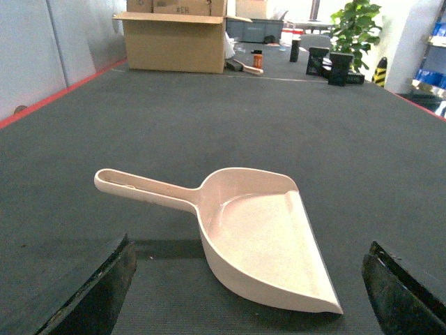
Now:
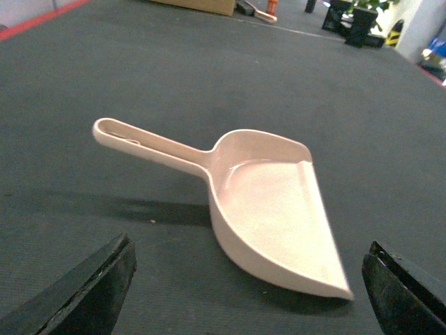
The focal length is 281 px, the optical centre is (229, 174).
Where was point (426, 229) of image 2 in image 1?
[415, 242]
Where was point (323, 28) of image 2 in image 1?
[306, 73]
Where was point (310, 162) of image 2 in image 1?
[296, 192]
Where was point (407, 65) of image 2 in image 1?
[389, 96]
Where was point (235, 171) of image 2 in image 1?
[226, 206]
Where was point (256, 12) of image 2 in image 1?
[244, 67]
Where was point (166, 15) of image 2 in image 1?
[163, 79]
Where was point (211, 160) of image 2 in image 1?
[200, 197]
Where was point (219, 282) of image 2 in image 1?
[213, 307]
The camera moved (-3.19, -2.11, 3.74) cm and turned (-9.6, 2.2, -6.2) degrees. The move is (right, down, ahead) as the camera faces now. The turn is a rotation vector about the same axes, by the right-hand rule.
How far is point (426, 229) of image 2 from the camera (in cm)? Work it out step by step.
Same point in image 1: (415, 242)
Lens distortion: small
With the camera's turn undone = (415, 242) rotated by (9.6, -2.2, 6.2) degrees = (389, 211)
Disparity in x = 389 − 426 = -37 px
Pixels from centre = 389 − 229 = 160 px
Depth = (focal length × move right − pixels from centre × move ahead) ÷ disparity = (281 × (-3.19) − 160 × 3.74) ÷ (-37) = (-896.39 − 598.4) ÷ (-37) = -1494.79 ÷ (-37) = 40.4 cm
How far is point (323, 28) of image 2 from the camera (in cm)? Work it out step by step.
Same point in image 1: (306, 73)
Lens distortion: small
With the camera's turn undone = (306, 73) rotated by (9.6, -2.2, 6.2) degrees = (314, 27)
Disparity in x = 314 − 323 = -9 px, too small to triangulate
Depth by eye ≈ 133.9 cm
